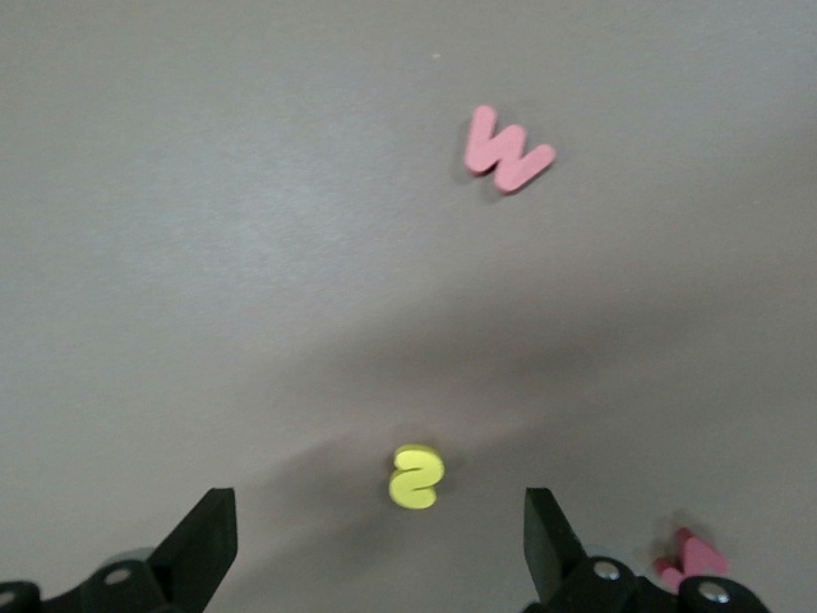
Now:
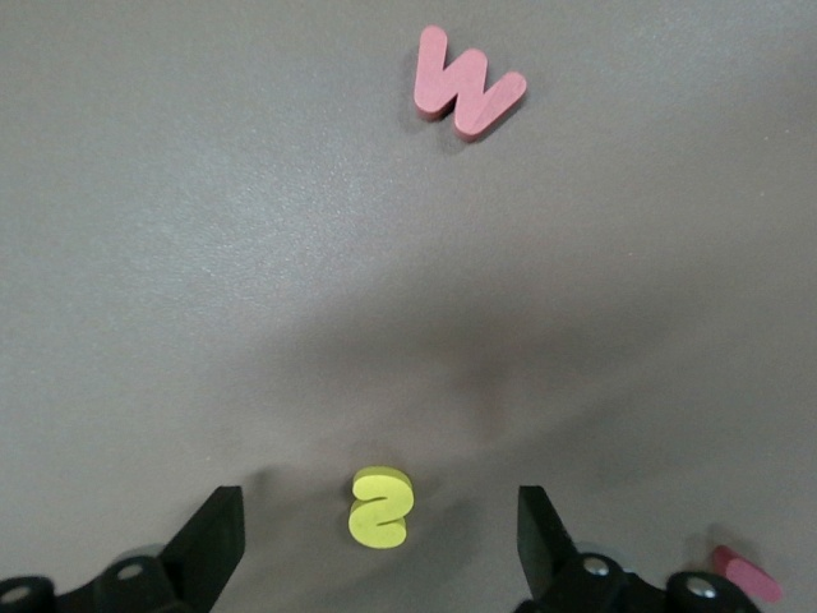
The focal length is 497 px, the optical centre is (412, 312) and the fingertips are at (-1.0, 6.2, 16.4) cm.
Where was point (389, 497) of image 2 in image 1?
[424, 468]
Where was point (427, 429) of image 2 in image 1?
[457, 417]
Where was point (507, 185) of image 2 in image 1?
[533, 229]
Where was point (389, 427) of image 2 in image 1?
[427, 413]
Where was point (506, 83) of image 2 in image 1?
[538, 152]
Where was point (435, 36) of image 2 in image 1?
[486, 113]
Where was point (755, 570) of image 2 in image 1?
[708, 548]
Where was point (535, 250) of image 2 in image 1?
[552, 281]
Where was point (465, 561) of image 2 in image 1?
[480, 526]
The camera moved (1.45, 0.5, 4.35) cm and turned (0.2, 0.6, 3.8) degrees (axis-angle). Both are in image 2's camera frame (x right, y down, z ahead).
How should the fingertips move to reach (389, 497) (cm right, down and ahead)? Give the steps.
Match in image 1: (424, 468)
Lens distortion: small
With the camera's turn undone = (424, 468) rotated by (-0.2, -0.6, -3.8) degrees = (429, 469)
Parallax in x = 429 - 389 = 40 px
Pixels from centre = 429 - 412 = 17 px
Depth = (focal length · move right - pixels from centre · move ahead) / parallax = (497 · 1.45 - 17 · 4.35) / 40 = (720.65 - 73.95) / 40 = 646.7 / 40 = 16.2 cm
Right of the camera = (x - centre x) · depth / focal length = (389 - 412) · 16.2 / 497 = -0.7 cm
Down from the camera = (y - centre y) · depth / focal length = (497 - 312) · 16.2 / 497 = 6.0 cm
Offset = (right, down, depth) - fingertips = (-0.7, 6.0, 16.2) - (-1.0, 6.2, 16.4) = (0.3, -0.2, -0.2) cm
Would the fingertips close on that exact spot? yes
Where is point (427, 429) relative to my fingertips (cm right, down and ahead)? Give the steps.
Match in image 1: (457, 417)
Lens distortion: small
With the camera's turn undone = (457, 417) rotated by (-0.2, -0.6, -3.8) degrees = (459, 416)
Parallax in x = 459 - 427 = 32 px
Pixels from centre = 459 - 412 = 47 px
Depth = (focal length · move right - pixels from centre · move ahead) / parallax = (497 · 1.45 - 47 · 4.35) / 32 = (720.65 - 204.45) / 32 = 516.2 / 32 = 16.1 cm
Right of the camera = (x - centre x) · depth / focal length = (427 - 412) · 16.1 / 497 = 0.5 cm
Down from the camera = (y - centre y) · depth / focal length = (429 - 312) · 16.1 / 497 = 3.8 cm
Offset = (right, down, depth) - fingertips = (0.5, 3.8, 16.1) - (-1.0, 6.2, 16.4) = (1.5, -2.4, -0.3) cm
Would the fingertips close on that exact spot? no
